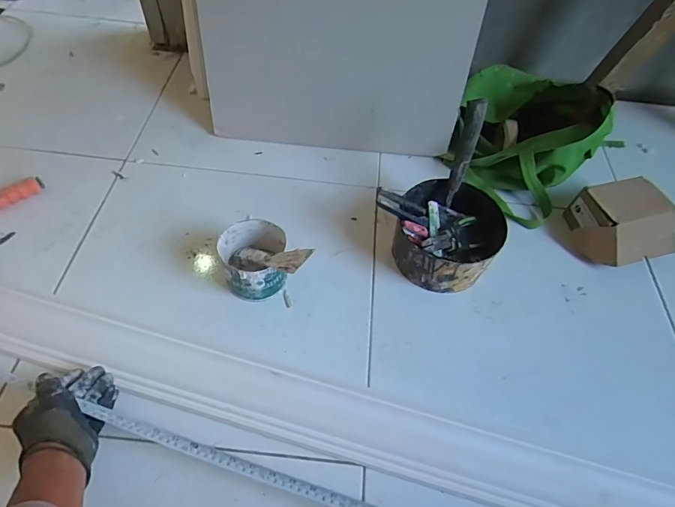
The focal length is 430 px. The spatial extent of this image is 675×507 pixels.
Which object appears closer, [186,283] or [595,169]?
[186,283]

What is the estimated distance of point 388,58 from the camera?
0.811 m

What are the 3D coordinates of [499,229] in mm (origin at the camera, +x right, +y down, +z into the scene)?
(265, -39, 707)

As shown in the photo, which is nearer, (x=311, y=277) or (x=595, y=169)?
(x=311, y=277)

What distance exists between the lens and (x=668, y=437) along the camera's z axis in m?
0.642

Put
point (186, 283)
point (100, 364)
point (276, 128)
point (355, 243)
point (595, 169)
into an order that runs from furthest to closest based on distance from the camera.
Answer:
point (595, 169)
point (276, 128)
point (355, 243)
point (186, 283)
point (100, 364)

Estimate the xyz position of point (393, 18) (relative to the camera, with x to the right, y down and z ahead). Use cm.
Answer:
(10.0, -42.1, 77.6)

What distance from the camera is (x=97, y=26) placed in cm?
110.8

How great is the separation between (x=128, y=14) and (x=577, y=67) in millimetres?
1159

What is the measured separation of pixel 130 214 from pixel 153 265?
0.124 metres

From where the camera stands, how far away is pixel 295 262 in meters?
0.591

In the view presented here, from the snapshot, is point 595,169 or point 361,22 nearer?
point 361,22

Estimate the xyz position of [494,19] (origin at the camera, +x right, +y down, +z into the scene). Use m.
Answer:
(0.376, -0.559, 1.036)

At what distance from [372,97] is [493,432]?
624 millimetres

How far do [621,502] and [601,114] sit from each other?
1.995 feet

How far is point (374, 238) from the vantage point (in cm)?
78.8

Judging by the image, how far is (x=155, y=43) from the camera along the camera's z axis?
3.589 feet

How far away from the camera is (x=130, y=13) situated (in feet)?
3.908

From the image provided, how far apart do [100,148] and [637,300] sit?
1.045 m

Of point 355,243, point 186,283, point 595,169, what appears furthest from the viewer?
point 595,169

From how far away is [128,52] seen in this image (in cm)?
107.6

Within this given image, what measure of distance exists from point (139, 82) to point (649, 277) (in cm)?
116.7

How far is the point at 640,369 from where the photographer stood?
0.696 meters
